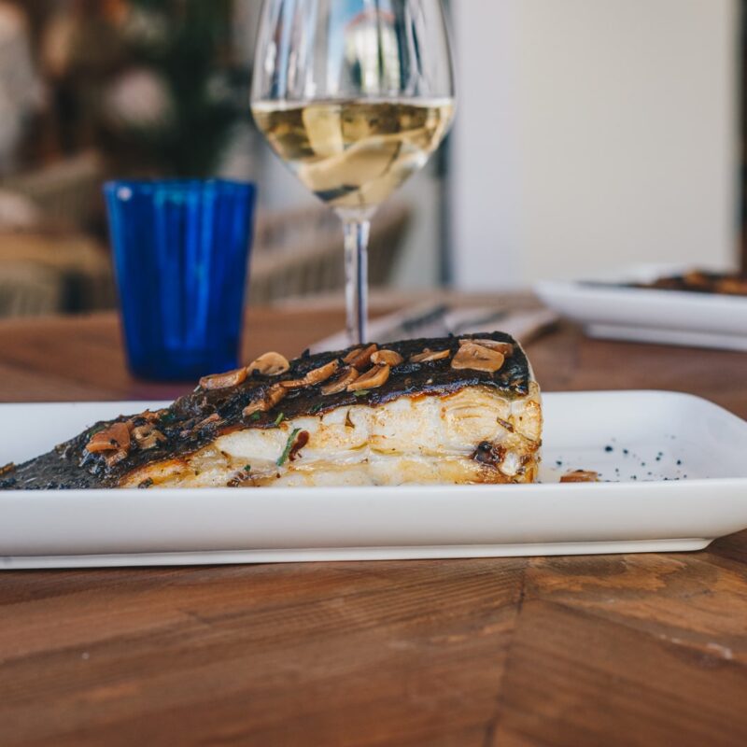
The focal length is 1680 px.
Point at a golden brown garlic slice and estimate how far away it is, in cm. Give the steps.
Location: (313, 376)
Endpoints: (285, 387), (339, 365)
Apparent size = √((339 − 285)² + (387 − 365)²) = 58 px
True size ≈ 2.3 cm
Distance from the camera = focal length × true size / apparent size = 1680 × 2.3 / 58 = 66.6 cm
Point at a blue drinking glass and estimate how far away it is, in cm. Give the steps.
Location: (180, 273)
Endpoints: (178, 181), (182, 379)
Apparent size = √((182 − 178)² + (379 − 181)²) = 198 px
True size ≈ 10.3 cm
Distance from the camera = focal length × true size / apparent size = 1680 × 10.3 / 198 = 87.4 cm
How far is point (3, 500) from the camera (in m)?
0.590
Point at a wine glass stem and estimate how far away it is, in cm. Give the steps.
Location: (357, 278)
Endpoints: (356, 220), (357, 344)
Apparent size = √((357 − 356)² + (344 − 220)²) = 124 px
True size ≈ 6.1 cm
Distance from the camera = focal length × true size / apparent size = 1680 × 6.1 / 124 = 82.6 cm
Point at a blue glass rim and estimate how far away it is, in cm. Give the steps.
Location: (179, 186)
Endpoints: (103, 188), (256, 186)
Apparent size = √((256 − 103)² + (188 − 186)²) = 153 px
True size ≈ 7.9 cm
Distance from the camera = focal length × true size / apparent size = 1680 × 7.9 / 153 = 86.7 cm
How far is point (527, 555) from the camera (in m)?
0.617
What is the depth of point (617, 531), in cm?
60.9
